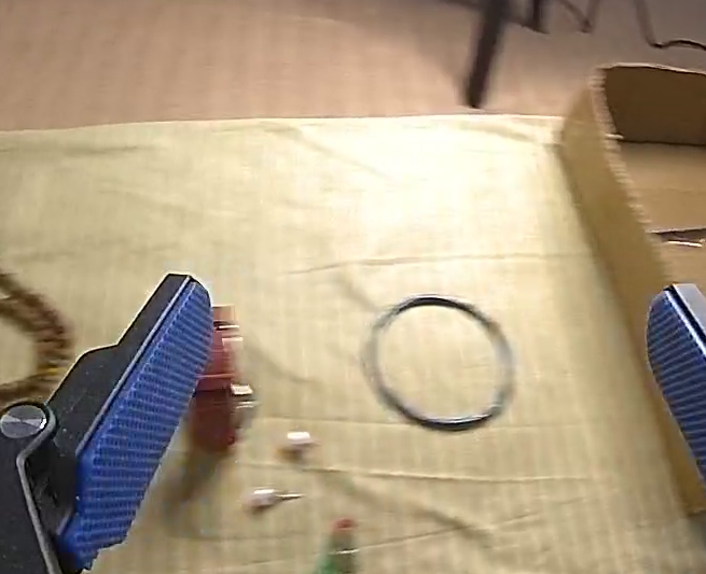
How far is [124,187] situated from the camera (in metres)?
0.329

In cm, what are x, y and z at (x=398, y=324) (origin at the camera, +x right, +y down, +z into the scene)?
(2.1, 1.8, 32.1)

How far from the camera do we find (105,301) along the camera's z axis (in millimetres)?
297

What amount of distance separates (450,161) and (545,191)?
0.061 meters

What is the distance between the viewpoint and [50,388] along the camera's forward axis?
10.53 inches

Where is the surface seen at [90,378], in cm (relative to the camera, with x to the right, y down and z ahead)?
(-3.8, 1.5, 9.1)

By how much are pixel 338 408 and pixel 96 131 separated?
0.197 meters

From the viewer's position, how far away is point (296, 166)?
35.9 cm

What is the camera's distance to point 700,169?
408 millimetres

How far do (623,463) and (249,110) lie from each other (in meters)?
0.281

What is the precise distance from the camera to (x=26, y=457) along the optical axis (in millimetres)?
75

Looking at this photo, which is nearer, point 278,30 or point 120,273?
point 120,273

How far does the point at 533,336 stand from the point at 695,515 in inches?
5.01

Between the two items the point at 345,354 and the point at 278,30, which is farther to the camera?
the point at 278,30

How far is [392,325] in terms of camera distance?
12.59 inches

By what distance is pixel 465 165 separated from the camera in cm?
38.2

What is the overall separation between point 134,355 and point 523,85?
16.01 inches

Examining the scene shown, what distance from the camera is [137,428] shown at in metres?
0.089

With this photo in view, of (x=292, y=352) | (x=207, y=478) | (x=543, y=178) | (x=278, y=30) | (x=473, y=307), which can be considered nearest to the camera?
(x=207, y=478)

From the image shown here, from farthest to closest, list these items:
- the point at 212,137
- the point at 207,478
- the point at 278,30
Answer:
the point at 278,30 → the point at 212,137 → the point at 207,478

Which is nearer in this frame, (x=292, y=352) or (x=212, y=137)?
(x=292, y=352)

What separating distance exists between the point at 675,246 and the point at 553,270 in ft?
0.284

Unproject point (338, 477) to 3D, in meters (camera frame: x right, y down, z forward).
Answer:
(-0.007, 0.082, 0.277)
